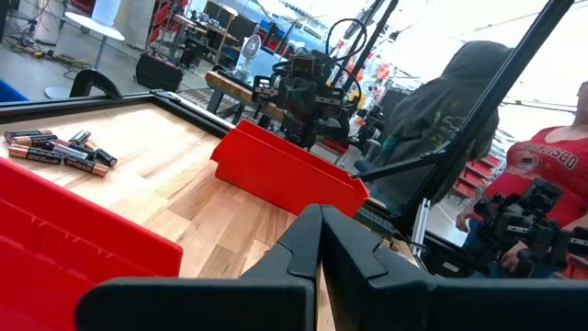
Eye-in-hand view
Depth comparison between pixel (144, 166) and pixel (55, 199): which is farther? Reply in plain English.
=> In this photo, of pixel (144, 166) and pixel (55, 199), the more distant one is pixel (144, 166).
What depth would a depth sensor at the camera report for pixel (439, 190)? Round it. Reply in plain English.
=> From the viewpoint of this photo, pixel (439, 190) is 81 cm away.
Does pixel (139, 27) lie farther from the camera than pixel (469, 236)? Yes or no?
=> Yes
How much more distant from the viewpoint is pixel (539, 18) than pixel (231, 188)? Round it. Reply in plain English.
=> Measured from the camera, pixel (539, 18) sits behind pixel (231, 188) by 10 cm.
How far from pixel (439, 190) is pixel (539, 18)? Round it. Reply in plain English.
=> Between pixel (539, 18) and pixel (439, 190), the distance is 44 cm.
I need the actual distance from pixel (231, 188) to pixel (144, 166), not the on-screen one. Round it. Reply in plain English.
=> In the real scene, pixel (231, 188) and pixel (144, 166) are separated by 15 cm, point to point.
